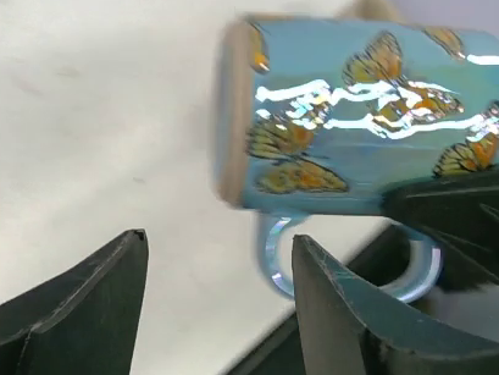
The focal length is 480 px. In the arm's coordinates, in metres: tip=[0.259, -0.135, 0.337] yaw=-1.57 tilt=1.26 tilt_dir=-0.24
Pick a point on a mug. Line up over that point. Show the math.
Mug: pixel (370, 115)
Spot straight below the gripper: (2, 295)
Offset right in the picture ≈ 0.053 m
Offset up in the picture ≈ 0.051 m
Picture right, in the arm's axes = (cos(yaw), sin(yaw)) = (cos(-1.57), sin(-1.57)) = (0.001, -1.000)
Picture up, in the arm's axes = (-sin(yaw), cos(yaw)) = (1.000, 0.001)
Move = offset right × picture right + offset up × picture up = 0.053 × (0.001, -1.000) + 0.051 × (1.000, 0.001) = (0.051, -0.053) m
Goal = tip + move = (0.259, -0.135) + (0.051, -0.053) = (0.310, -0.188) m
Length of the move = √(0.051² + (-0.053)²) = 0.074 m
Already lined up (within 0.02 m)? 0.074 ≥ 0.02, so no
